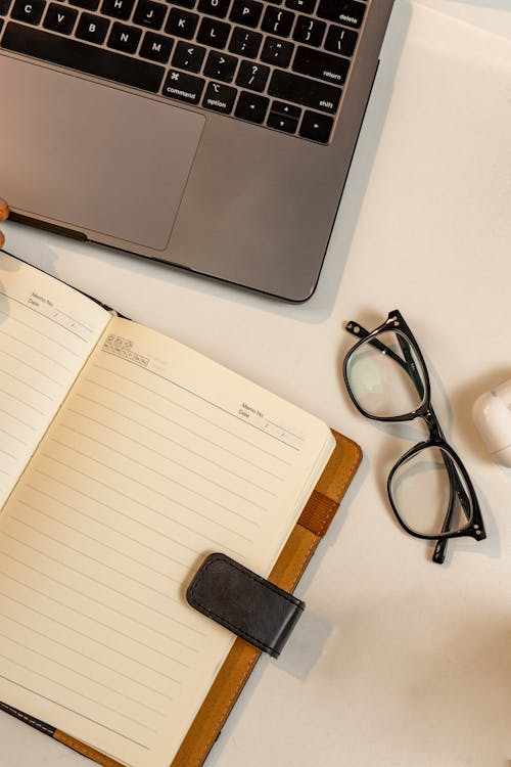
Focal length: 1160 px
Input: Work out how far the eyeglass lens at <431, 493> is from the black eyeglass frame at <432, 429>. Answer in centimeters. Leave out the unit.
Output: 3.8
Input: What's the distance to the black eyeglass frame at <432, 429> from the camera position (centimeters)? Leave out the unit.
Output: 67.0
Input: Estimate how far from the lens the eyeglass lens at <431, 493> is. Answer in centimeters. Leave out the unit.
Output: 67.5
